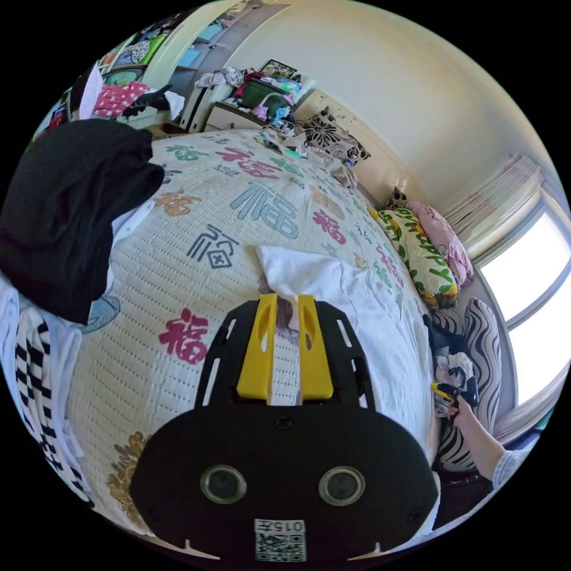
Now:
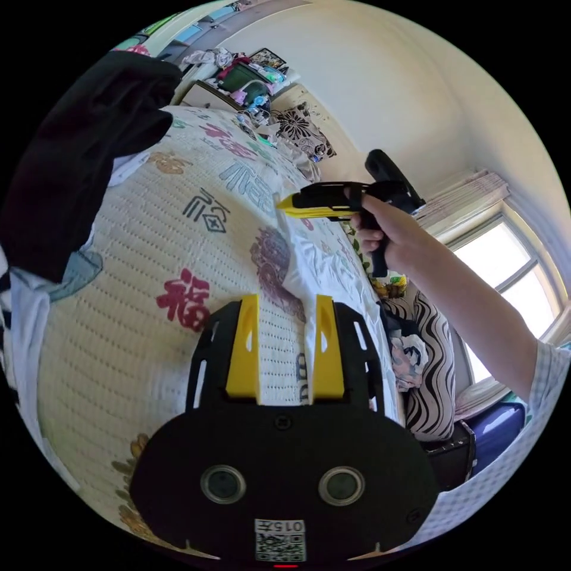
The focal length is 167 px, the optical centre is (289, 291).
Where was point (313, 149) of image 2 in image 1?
[346, 154]
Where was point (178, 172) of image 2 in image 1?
[184, 212]
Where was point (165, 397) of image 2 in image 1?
[160, 411]
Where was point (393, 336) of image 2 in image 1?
[439, 354]
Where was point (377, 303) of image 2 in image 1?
[424, 316]
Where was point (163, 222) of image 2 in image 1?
[169, 266]
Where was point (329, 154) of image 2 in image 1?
[363, 157]
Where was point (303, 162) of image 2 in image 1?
[337, 169]
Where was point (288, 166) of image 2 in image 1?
[320, 176]
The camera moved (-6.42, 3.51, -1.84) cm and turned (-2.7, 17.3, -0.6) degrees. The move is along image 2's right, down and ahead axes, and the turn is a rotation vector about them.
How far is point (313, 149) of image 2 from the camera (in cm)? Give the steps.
Match in image 1: (346, 154)
Lens distortion: too large to triangulate
Depth: about 138.3 cm
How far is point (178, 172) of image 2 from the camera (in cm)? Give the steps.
Match in image 1: (184, 212)
Lens distortion: too large to triangulate
Depth: about 18.2 cm
